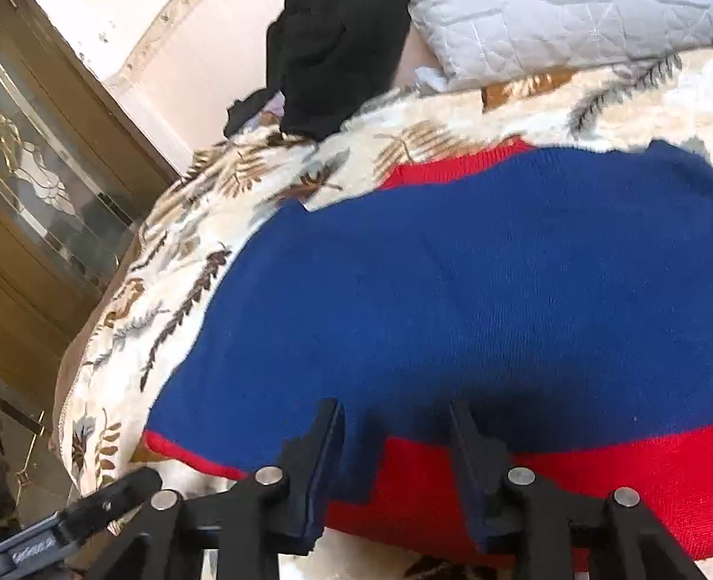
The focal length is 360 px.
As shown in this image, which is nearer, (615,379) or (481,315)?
(615,379)

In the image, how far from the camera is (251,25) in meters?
0.789

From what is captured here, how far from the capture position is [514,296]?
15.4 cm

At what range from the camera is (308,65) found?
1.743 ft

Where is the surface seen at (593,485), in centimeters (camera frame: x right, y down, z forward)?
(8.0, 6.7, 9.0)

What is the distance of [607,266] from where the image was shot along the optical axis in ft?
0.449

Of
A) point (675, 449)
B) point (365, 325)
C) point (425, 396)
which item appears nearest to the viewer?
point (675, 449)

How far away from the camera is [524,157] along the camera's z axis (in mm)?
227

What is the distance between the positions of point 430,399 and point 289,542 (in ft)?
0.310

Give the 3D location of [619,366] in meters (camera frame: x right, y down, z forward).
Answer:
(0.100, 0.028, 0.108)

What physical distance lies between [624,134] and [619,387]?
0.787ft

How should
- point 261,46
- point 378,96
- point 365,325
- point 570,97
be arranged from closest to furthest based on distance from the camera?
point 365,325
point 570,97
point 378,96
point 261,46

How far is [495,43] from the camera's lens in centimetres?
31.2

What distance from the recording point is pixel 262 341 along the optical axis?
229 millimetres

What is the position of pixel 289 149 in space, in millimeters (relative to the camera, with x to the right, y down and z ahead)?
(-126, -256, 615)

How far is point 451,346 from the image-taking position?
0.155 meters

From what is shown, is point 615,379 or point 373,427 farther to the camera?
point 373,427

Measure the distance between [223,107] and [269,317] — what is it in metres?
1.112

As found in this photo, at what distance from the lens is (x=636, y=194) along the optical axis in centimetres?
15.7

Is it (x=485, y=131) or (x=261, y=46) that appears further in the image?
(x=261, y=46)

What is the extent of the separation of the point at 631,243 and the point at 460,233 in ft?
0.326

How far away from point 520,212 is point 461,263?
2.10 inches

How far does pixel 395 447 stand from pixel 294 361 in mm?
86
